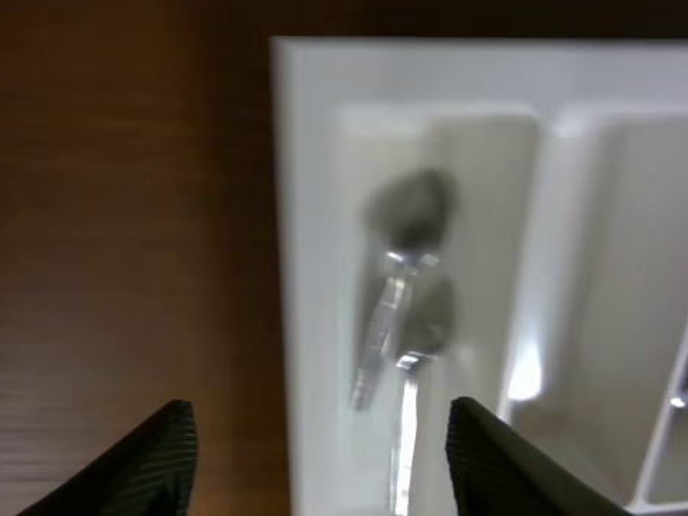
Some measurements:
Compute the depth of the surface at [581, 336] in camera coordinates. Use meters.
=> about 0.256 meters
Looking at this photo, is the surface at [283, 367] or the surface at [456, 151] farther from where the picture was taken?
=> the surface at [283, 367]
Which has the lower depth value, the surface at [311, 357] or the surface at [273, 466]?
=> the surface at [311, 357]
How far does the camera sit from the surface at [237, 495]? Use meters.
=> about 0.264 meters
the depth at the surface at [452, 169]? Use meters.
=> about 0.214 meters
